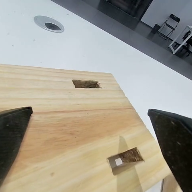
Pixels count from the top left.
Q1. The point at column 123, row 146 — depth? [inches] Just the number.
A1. 4.4

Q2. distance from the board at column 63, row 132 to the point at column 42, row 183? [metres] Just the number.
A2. 0.036

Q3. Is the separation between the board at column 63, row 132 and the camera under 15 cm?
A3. yes

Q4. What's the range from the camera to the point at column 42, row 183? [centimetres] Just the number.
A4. 7.3

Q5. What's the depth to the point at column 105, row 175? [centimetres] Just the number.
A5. 8.9

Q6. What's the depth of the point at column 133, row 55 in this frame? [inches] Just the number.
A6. 15.1

